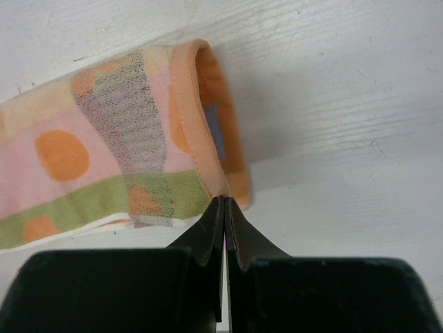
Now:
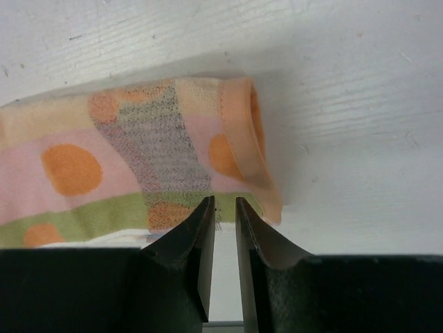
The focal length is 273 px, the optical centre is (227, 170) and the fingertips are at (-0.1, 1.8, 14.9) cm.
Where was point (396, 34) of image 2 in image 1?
[353, 53]
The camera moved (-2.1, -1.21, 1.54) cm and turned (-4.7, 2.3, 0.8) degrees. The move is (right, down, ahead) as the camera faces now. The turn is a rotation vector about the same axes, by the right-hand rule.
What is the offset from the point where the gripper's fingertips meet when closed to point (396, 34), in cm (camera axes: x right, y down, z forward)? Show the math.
Match in image 1: (353, 53)
Lens distortion: small
Corrected for the turn = (353, 53) rotated by (4.7, -2.3, -0.8) degrees = (343, 26)
Shift in x = 343 - 396 = -53 px
Pixels from centre = 343 - 227 = 116 px
Depth = (focal length * move right - pixels from centre * move ahead) / shift = (273 * (-2.1) - 116 * 1.54) / (-53) = (-573.3 - 178.64) / (-53) = -751.94 / (-53) = 14.2 cm
Right of the camera ~ 9.0 cm
Down from the camera ~ -7.2 cm
From the fingertips = (right, down, depth) - fingertips = (9.0, -7.2, 14.2) - (-0.1, 1.8, 14.9) = (9.1, -9.0, -0.7) cm
Between the fingers? no
